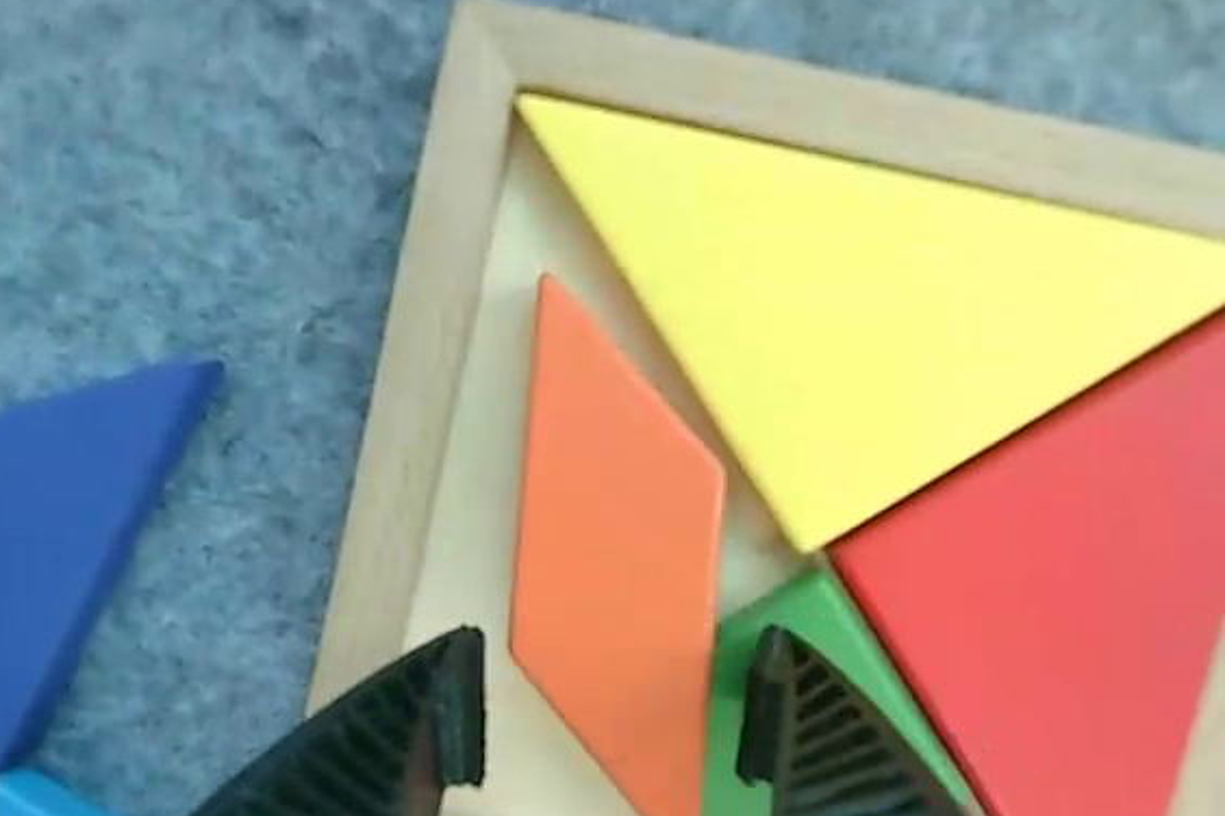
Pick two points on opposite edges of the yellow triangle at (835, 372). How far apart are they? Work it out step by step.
True span ≈ 4.9 cm
Endpoints: (798, 547), (879, 167)
Span in the image = √((879 − 798)² + (547 − 167)²) = 389 px
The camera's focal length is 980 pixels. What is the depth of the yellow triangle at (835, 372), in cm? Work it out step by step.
Distance from the camera = focal length × true span / span in the image = 980 × 4.9 / 389 = 12.3 cm
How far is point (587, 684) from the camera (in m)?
0.130
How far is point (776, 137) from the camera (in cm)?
12.4
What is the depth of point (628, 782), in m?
0.130
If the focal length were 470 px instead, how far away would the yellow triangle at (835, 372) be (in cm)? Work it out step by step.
Distance from the camera = focal length × true span / span in the image = 470 × 4.9 / 389 = 5.9 cm
